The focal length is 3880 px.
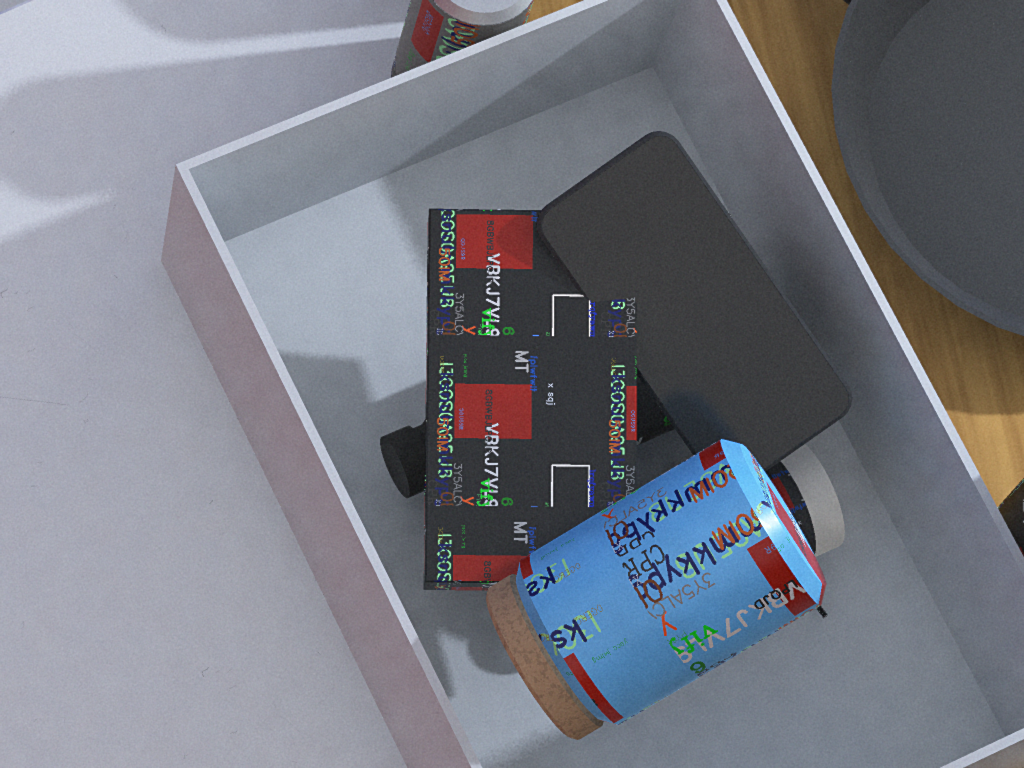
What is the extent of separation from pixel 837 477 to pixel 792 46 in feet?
0.717

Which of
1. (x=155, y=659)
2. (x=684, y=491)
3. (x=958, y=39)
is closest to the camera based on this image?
(x=684, y=491)

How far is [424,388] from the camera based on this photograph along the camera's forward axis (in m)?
1.788

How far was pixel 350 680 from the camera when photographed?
5.717ft

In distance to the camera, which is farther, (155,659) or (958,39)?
(958,39)

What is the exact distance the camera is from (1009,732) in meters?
1.766

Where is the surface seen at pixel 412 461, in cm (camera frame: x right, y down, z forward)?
(-4.4, 3.4, 172.4)

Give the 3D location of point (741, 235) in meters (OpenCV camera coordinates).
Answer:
(0.100, -0.064, 1.686)

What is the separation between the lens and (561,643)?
5.227ft

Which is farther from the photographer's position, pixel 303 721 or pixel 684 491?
pixel 303 721

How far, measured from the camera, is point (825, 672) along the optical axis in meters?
1.771

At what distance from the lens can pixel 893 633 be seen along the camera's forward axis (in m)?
1.782

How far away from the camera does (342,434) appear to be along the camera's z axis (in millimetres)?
1775

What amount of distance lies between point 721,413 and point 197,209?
0.802 ft

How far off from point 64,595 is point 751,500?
13.31 inches

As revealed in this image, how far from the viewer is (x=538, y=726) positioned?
1.744m

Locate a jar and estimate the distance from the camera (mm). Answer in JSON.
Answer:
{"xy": [656, 590], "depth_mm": 1587}

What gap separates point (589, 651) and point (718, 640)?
0.054 metres
